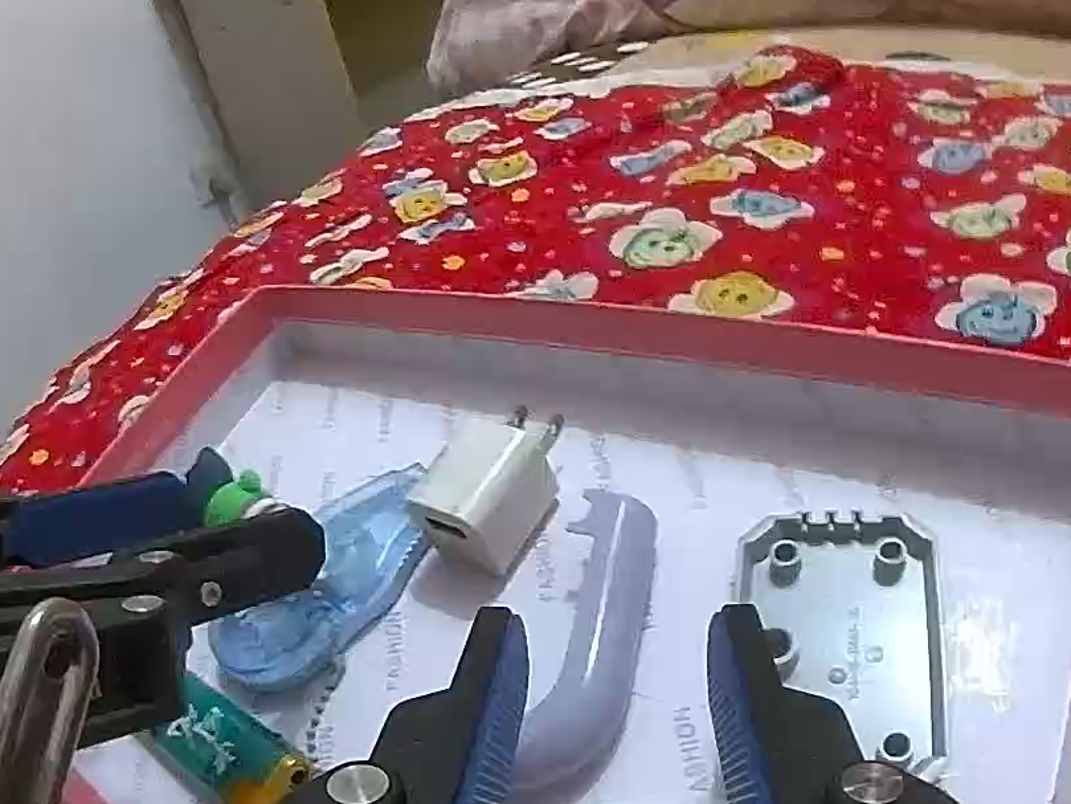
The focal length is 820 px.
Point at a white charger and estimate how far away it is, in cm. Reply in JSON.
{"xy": [485, 496], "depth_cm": 18.9}
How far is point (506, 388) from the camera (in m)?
0.247
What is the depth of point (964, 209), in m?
0.300
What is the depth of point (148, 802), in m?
0.174
